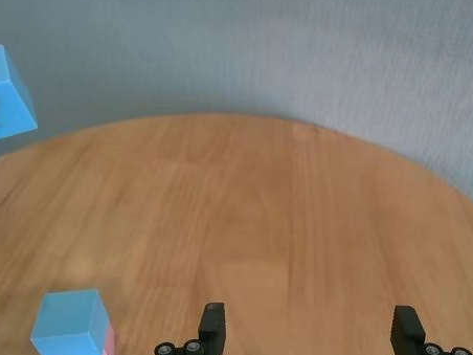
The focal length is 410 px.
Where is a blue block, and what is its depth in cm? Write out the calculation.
Position in the image: (72, 323)
Edges: (33, 331), (109, 323)
Size in the image = sqrt((109 - 33)^2 + (331 - 323)^2) = 76 px
Real size: about 4.2 cm
Distance = focal length * real size / size in the image = 410 * 4.2 / 76 = 22.7 cm
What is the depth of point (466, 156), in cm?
45.3
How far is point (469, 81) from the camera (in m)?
0.41
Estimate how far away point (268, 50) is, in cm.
50.8
